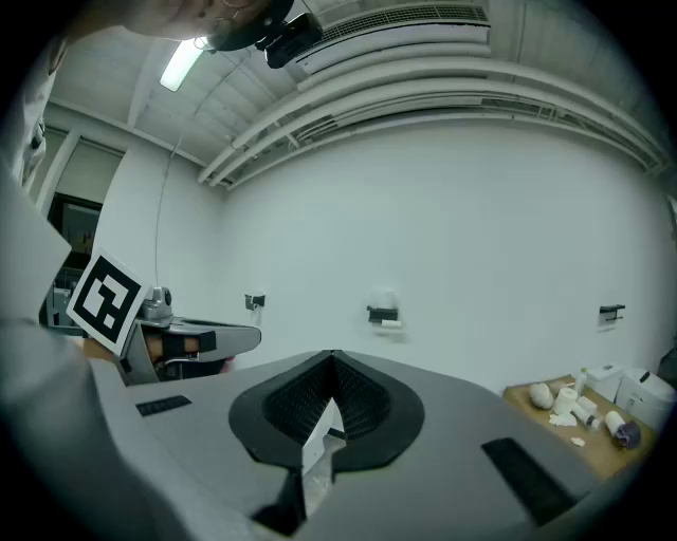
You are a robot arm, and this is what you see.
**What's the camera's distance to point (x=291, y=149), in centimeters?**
133.9 cm, roughly.

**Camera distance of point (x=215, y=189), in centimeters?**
Maybe 183.3 cm.

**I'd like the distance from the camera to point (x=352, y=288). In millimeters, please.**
Around 1006 mm.

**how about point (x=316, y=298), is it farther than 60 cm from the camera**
yes

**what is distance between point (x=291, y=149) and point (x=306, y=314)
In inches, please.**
roughly 61.5 in

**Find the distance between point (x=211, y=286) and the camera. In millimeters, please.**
About 1787 mm from the camera.

